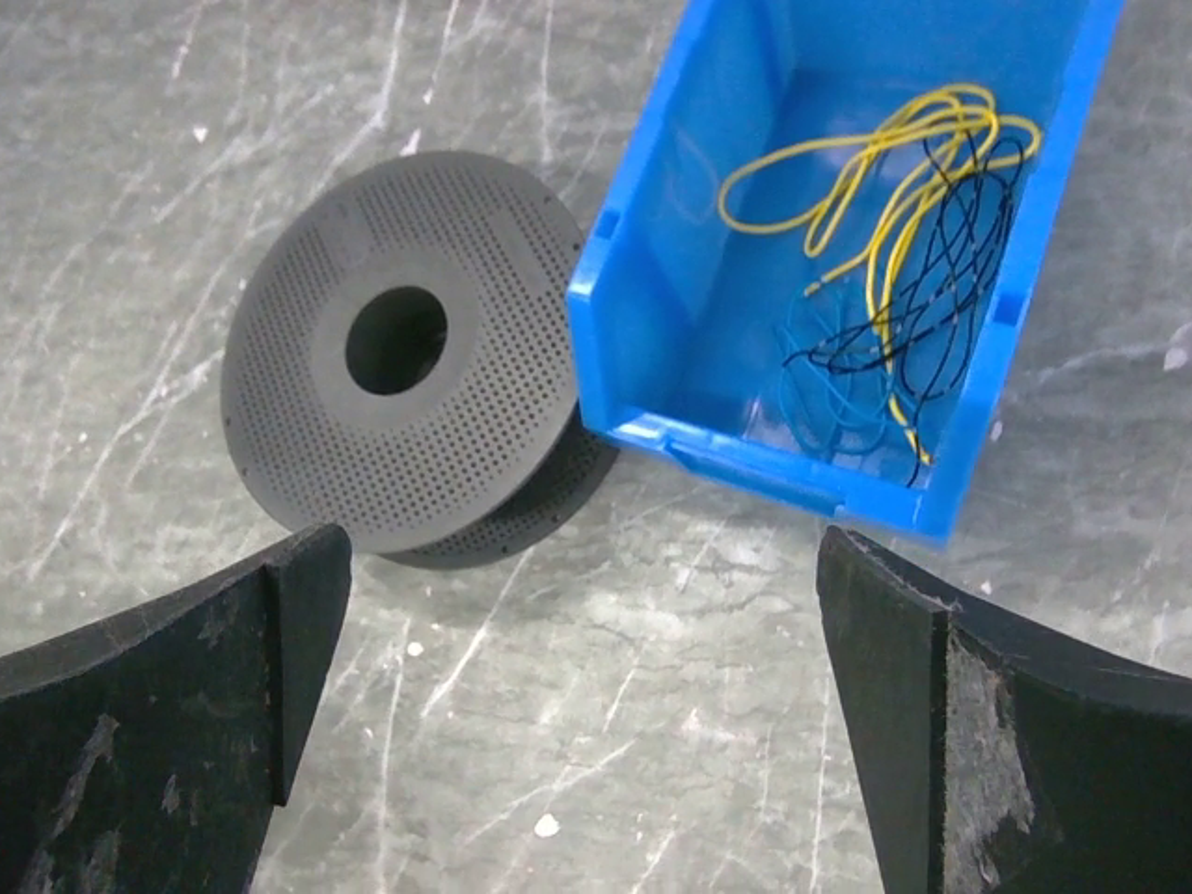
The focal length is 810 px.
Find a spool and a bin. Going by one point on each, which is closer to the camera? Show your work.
Spool: at (403, 364), depth ≈ 41.0 cm
Bin: at (647, 280), depth ≈ 33.1 cm
Depths: 33.1 < 41.0
Closer: bin
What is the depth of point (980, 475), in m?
0.34
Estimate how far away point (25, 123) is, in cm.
62.5
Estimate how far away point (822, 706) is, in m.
0.34
